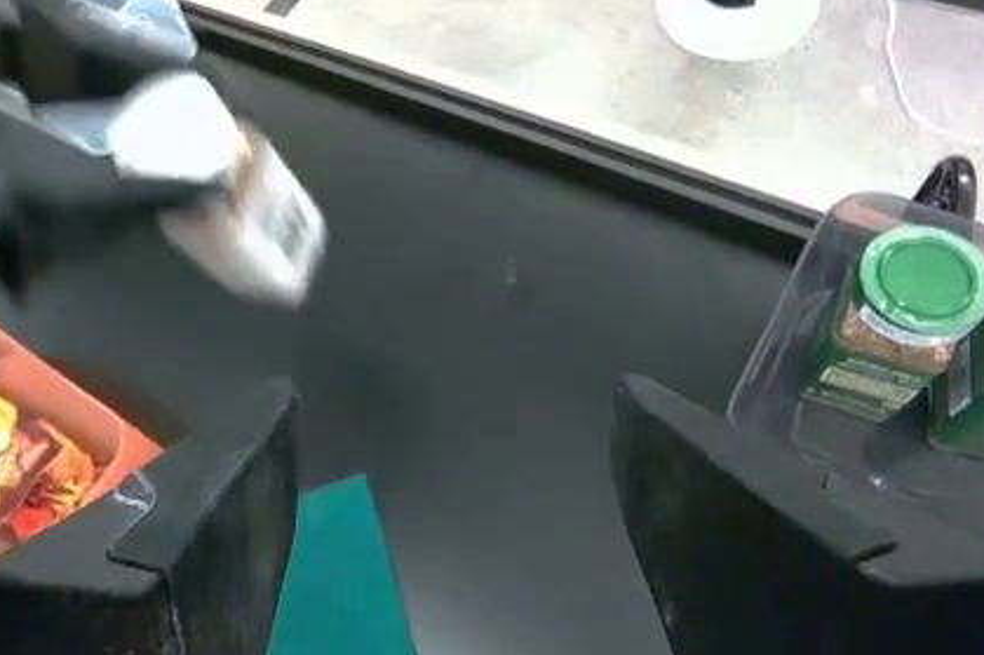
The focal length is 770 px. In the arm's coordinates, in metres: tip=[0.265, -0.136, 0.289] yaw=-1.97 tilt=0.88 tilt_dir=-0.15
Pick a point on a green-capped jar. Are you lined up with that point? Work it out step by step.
Green-capped jar: pixel (917, 294)
Going straight down, the gripper lands at: (600, 606)
Gap right in the picture: about 0.132 m
Gap up in the picture: about 0.094 m
Picture right, in the arm's axes = (cos(yaw), sin(yaw)) = (cos(-1.97), sin(-1.97)) = (-0.389, -0.921)
Picture up, in the arm's axes = (-sin(yaw), cos(yaw)) = (0.921, -0.389)
Move = gap right * picture right + gap up * picture up = 0.132 * (-0.389, -0.921) + 0.094 * (0.921, -0.389) = (0.035, -0.158) m
Goal = tip + move = (0.265, -0.136) + (0.035, -0.158) = (0.300, -0.294) m
Length of the move = sqrt(0.035^2 + (-0.158)^2) = 0.162 m
Lined up (within 0.02 m)? 0.162 >= 0.02, so no
